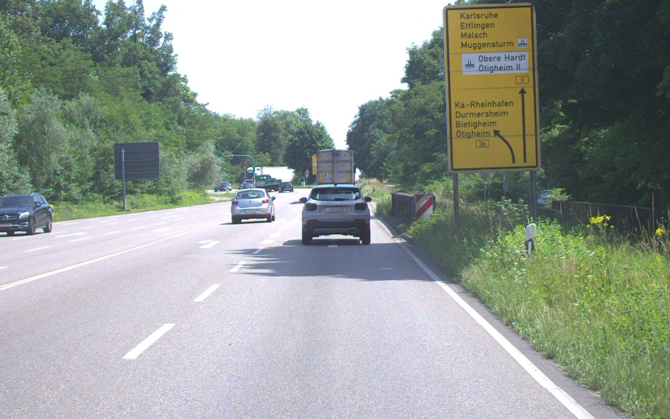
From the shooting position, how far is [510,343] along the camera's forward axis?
1287 centimetres

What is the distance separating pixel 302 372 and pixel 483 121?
19450mm

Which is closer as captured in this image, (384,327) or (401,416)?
(401,416)

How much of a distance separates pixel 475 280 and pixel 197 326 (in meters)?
6.50

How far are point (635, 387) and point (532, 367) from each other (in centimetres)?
191

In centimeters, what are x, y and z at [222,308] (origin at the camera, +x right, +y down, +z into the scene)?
(-142, 124, 1629)

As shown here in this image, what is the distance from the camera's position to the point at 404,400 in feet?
31.0

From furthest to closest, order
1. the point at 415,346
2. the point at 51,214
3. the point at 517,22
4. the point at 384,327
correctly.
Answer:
the point at 51,214 → the point at 517,22 → the point at 384,327 → the point at 415,346

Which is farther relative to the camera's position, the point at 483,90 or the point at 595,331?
the point at 483,90

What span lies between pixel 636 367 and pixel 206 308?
7.73 metres

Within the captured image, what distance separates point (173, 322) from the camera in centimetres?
1475

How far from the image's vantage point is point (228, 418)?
28.5ft

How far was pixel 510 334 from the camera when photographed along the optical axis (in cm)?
1374

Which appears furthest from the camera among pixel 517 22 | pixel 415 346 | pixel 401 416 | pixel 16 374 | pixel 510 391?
pixel 517 22

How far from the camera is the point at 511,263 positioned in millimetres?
18762

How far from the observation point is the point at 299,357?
1171 centimetres

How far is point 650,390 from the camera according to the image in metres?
9.05

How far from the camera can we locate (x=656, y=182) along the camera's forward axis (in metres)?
44.9

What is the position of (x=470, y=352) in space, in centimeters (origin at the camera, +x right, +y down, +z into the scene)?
(128, 134, 1223)

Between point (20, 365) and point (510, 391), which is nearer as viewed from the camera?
point (510, 391)

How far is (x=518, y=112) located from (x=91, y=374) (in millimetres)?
20308

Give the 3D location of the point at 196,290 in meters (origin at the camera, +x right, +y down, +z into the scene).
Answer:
(-2.01, 1.17, 18.91)

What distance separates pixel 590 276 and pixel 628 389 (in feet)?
20.1
